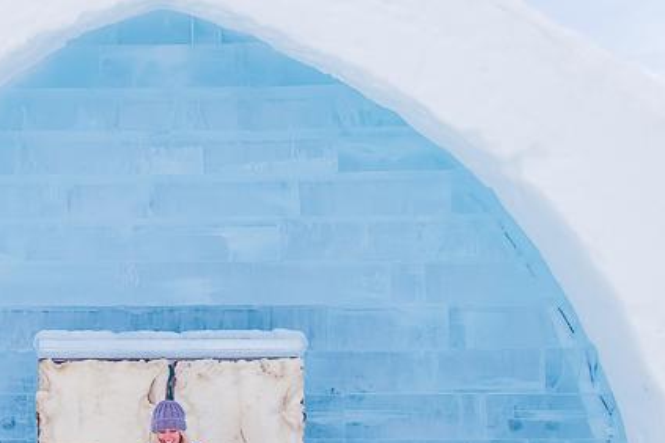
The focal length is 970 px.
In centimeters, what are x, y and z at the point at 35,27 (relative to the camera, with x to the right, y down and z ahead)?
(-168, -111, 541)

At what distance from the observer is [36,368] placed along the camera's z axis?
5.41m

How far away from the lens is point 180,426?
4459 millimetres

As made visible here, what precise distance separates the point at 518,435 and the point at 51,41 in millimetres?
3536

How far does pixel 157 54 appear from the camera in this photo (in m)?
5.82

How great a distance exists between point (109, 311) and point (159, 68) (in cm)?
149

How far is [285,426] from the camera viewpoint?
5.43 metres

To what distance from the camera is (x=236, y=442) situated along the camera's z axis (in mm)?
5381

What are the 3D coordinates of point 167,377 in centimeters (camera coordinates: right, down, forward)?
(-92, 88, 537)

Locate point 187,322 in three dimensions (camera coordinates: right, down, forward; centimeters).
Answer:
(-83, 59, 558)

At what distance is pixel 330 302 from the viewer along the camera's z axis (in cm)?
572

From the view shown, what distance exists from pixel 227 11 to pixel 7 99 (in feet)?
4.61

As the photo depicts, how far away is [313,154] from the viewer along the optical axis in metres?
5.84

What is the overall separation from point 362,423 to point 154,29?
2651mm

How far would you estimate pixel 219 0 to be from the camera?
222 inches

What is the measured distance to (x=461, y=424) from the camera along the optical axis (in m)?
5.73

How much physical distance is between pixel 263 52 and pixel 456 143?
126 cm

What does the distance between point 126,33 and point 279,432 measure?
2543 mm
